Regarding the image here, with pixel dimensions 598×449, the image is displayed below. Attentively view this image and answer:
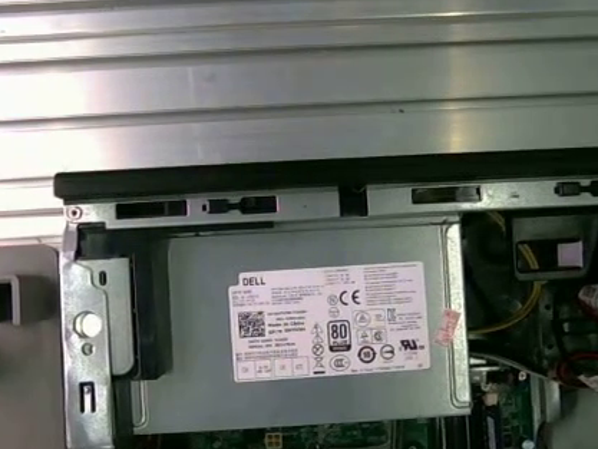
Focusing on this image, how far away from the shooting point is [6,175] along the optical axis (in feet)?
1.225

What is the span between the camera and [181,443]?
31.4 centimetres

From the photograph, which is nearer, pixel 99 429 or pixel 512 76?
pixel 99 429

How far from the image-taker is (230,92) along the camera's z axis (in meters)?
0.391

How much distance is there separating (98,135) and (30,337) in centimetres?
14.2

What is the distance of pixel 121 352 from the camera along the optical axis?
204mm

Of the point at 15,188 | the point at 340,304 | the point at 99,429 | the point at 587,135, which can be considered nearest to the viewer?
the point at 99,429

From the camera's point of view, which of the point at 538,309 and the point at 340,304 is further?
the point at 538,309

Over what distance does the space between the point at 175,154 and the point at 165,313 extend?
0.190m

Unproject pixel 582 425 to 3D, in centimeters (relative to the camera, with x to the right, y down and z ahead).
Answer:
(19.0, 13.5, 38.2)

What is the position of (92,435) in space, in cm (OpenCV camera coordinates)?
(-7.5, 7.7, 19.9)

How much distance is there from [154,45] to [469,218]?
0.798ft

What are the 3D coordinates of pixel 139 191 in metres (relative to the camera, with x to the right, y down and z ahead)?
(-0.059, -0.012, 0.210)

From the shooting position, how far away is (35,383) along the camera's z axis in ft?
1.171

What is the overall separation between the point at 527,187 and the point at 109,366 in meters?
0.171

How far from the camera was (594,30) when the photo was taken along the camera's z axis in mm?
414

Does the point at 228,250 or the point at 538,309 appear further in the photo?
the point at 538,309

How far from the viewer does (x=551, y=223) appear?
23.4cm

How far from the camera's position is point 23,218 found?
14.64 inches

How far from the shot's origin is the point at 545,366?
37.0cm

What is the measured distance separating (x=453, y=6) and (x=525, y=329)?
8.91 inches

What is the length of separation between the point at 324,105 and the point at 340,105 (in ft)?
0.035

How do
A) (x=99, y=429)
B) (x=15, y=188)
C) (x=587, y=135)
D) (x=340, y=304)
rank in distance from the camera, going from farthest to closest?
1. (x=587, y=135)
2. (x=15, y=188)
3. (x=340, y=304)
4. (x=99, y=429)
